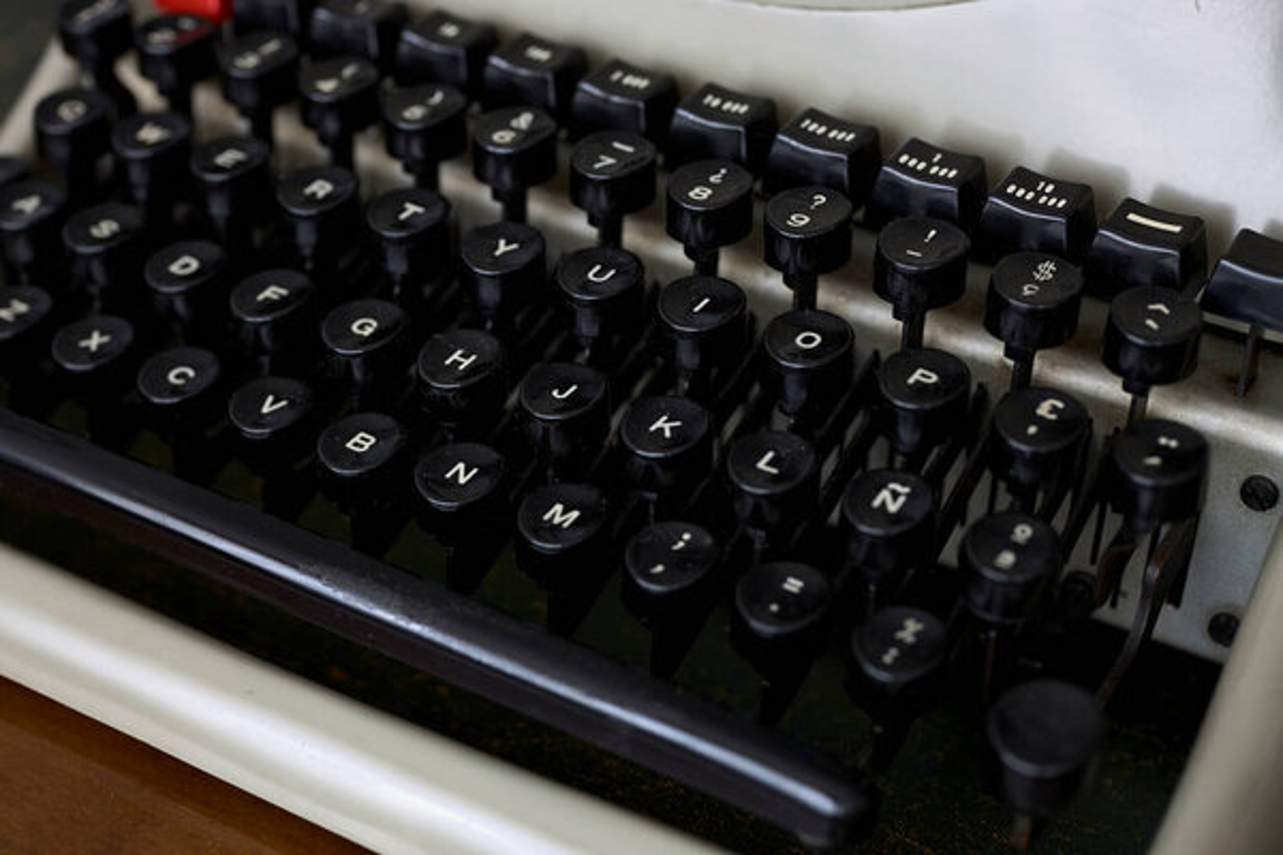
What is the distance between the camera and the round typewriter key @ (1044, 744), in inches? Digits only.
13.0

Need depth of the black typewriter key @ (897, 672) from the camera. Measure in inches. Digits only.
13.5

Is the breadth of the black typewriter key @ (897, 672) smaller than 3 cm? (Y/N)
Y

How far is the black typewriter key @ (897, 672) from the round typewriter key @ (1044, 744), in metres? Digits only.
0.024

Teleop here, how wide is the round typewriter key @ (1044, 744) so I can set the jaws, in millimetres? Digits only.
15

